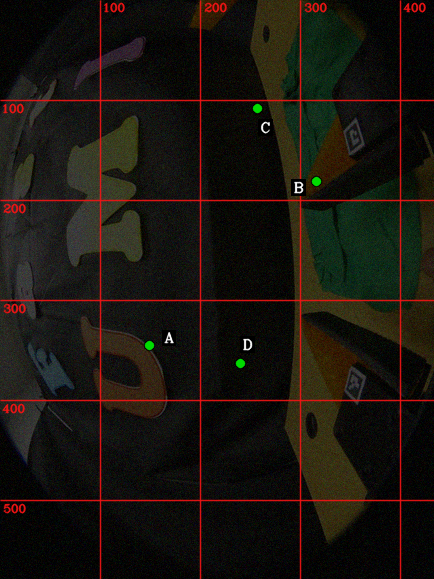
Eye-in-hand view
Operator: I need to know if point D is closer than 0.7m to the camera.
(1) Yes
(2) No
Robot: (1)
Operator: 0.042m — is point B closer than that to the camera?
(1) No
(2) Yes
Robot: (1)
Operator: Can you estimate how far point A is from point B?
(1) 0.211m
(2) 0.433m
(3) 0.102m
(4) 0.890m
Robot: (2)
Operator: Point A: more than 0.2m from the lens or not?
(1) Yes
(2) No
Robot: (1)
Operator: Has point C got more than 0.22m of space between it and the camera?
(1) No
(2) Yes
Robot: (2)
